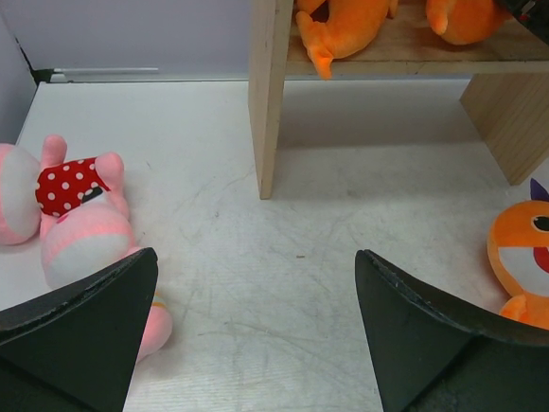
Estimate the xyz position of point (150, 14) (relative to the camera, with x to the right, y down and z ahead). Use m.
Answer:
(-0.198, -0.306, 0.595)

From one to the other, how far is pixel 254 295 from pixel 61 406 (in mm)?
362

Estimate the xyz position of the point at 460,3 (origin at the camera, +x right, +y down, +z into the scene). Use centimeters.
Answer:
(16.9, -18.3, 33.9)

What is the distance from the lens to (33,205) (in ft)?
1.388

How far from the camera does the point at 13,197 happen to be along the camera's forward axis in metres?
0.403

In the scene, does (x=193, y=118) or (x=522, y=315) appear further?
(x=193, y=118)

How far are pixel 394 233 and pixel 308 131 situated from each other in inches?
8.44

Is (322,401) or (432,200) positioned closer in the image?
(322,401)

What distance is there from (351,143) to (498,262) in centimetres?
26.9

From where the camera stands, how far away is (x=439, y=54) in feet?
1.211

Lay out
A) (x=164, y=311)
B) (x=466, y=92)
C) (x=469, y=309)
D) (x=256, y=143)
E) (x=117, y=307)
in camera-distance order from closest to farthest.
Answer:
(x=469, y=309), (x=117, y=307), (x=164, y=311), (x=256, y=143), (x=466, y=92)

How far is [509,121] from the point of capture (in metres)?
0.562

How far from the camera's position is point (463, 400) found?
0.219 ft

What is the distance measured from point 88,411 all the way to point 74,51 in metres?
0.691

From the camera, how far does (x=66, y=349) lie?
0.269 feet

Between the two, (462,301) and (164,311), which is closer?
(462,301)

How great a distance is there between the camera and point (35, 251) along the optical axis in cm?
44.3

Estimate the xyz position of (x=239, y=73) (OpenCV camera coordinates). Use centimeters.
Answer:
(-6.3, -24.1, 67.9)

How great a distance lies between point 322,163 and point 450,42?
9.42 inches

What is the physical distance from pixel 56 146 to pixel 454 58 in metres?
0.446

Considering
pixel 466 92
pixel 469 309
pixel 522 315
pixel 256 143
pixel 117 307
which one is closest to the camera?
pixel 469 309

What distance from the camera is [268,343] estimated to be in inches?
15.93

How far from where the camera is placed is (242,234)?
0.482 m
